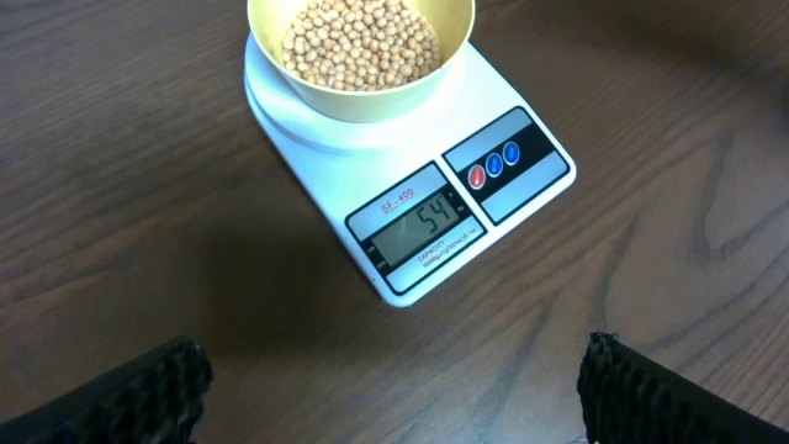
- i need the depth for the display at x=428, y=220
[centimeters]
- Somewhere near 23.8 centimeters.
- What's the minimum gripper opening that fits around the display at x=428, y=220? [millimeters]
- Just about 20 millimeters.
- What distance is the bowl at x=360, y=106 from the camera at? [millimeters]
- About 213 millimeters from the camera.
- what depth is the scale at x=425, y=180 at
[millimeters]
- I'd say 245 millimeters.
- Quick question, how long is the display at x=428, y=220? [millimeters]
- It's about 51 millimeters long.
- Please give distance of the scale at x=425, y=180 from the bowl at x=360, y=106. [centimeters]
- Looks like 6.0 centimeters.
